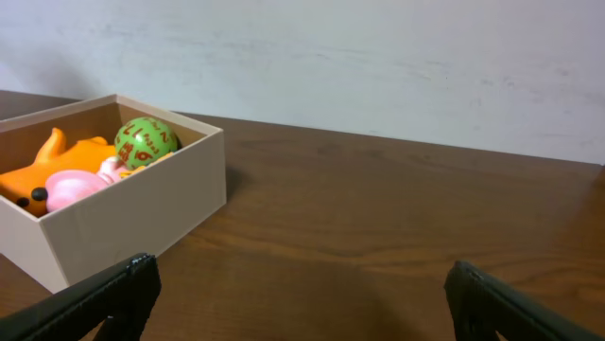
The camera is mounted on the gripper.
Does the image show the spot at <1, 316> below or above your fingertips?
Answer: The spot at <1, 316> appears below the fingertips in the image.
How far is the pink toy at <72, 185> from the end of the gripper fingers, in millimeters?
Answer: Estimated at 287 millimeters.
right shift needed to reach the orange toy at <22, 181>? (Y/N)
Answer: N
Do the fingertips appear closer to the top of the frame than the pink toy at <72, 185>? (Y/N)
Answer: N.
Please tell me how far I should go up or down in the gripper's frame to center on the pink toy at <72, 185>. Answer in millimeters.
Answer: The gripper's vertical error to the pink toy at <72, 185>, expressed in its own frame, is 61 millimeters down.
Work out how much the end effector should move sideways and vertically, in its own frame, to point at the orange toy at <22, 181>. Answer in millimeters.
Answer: The gripper should go 269 millimeters left and 61 millimeters down.
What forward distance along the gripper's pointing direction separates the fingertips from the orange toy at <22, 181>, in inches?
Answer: 7.4 inches or so.
